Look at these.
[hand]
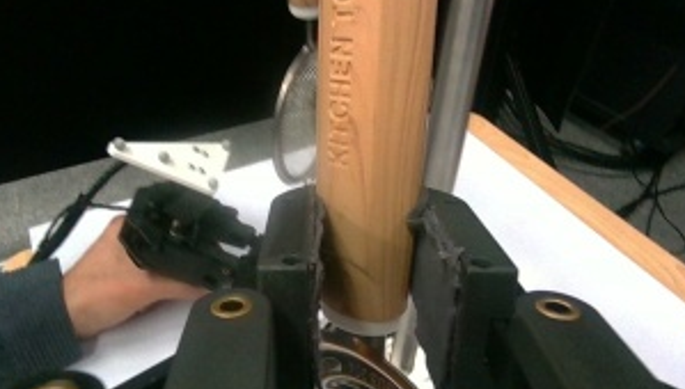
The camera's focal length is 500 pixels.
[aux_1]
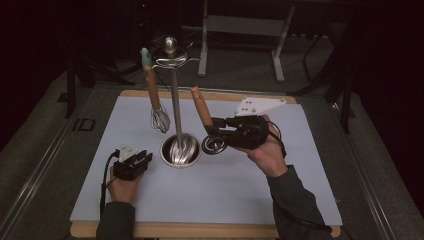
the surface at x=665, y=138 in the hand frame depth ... 4.9 feet
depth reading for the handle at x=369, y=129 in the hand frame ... 0.3 feet
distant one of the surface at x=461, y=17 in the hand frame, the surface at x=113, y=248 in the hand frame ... The surface at x=113, y=248 in the hand frame
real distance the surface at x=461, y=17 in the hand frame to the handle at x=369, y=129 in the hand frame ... 0.4 feet
